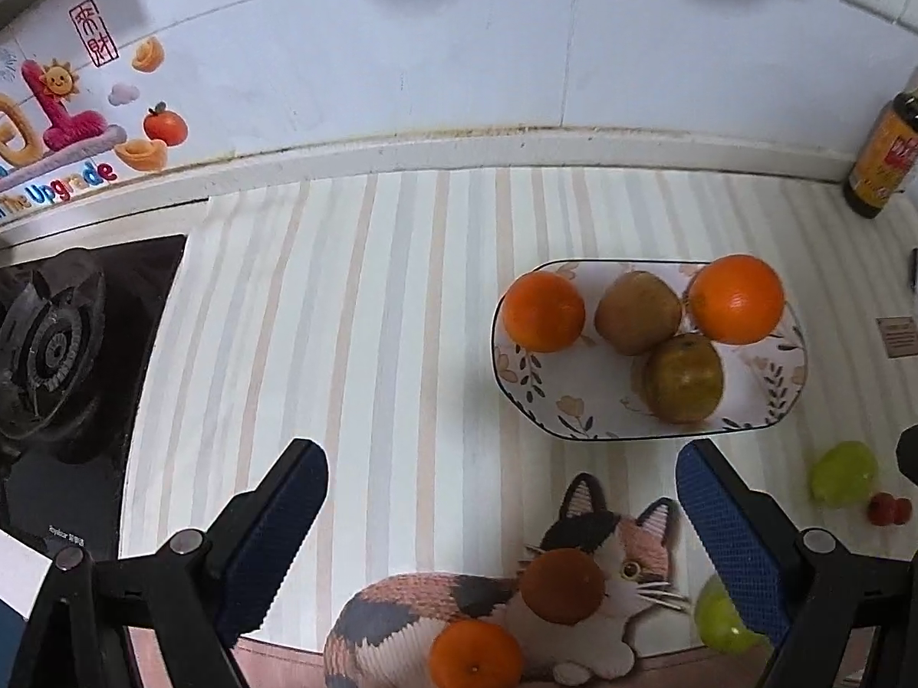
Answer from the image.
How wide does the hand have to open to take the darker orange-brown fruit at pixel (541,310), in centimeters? I'd say 6.4 centimeters.
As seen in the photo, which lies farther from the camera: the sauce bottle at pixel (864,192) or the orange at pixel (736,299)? The sauce bottle lies farther out.
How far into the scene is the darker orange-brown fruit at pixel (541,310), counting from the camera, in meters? Its depth is about 0.338 meters.
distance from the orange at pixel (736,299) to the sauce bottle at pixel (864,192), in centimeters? About 32.7 centimeters apart.
